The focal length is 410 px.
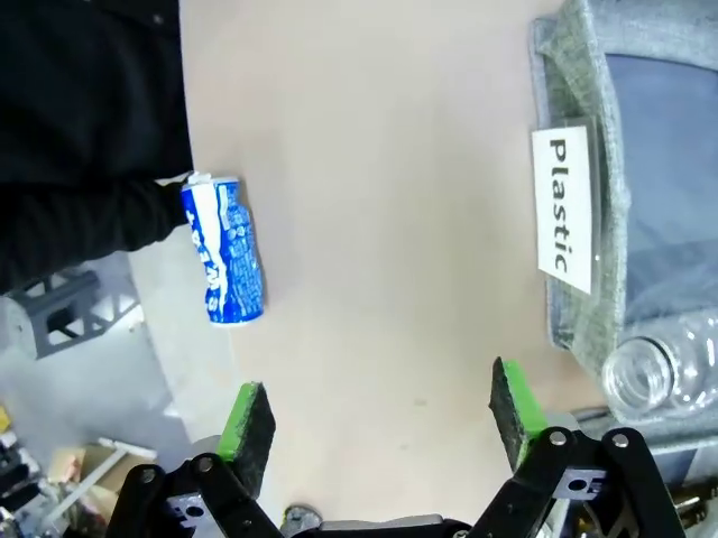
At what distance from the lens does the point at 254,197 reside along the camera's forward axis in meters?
0.349

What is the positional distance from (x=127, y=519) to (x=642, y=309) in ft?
1.200

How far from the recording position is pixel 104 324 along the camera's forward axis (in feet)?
5.427

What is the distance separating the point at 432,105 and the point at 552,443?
0.268 meters

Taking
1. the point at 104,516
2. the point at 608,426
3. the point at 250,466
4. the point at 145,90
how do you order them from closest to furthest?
the point at 250,466
the point at 608,426
the point at 145,90
the point at 104,516

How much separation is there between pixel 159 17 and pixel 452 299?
0.394 m

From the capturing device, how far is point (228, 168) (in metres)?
0.347

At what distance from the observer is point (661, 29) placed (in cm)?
20.2

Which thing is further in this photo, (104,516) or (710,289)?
(104,516)

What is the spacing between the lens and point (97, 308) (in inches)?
64.65

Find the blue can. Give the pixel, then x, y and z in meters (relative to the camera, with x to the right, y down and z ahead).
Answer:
(224, 252), at (-0.112, -0.019, 0.323)

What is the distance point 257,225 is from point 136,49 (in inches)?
8.69

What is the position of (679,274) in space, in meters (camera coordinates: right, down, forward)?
(0.270, -0.001, 0.270)

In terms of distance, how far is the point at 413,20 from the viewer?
0.275 m

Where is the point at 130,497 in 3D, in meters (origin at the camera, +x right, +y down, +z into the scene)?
(-0.056, 0.054, 0.078)

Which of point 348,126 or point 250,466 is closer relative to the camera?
point 250,466

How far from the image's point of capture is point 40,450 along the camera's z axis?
2.334 metres

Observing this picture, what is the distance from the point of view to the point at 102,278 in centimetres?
158.0
